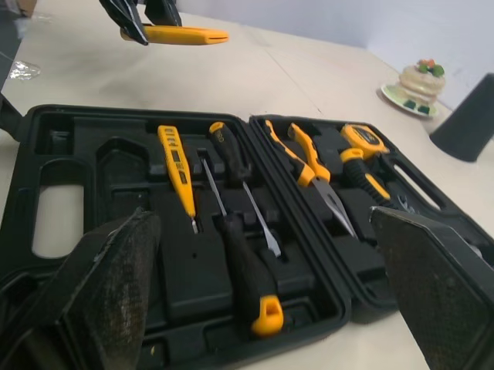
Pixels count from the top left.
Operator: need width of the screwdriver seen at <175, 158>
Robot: 1.5 cm
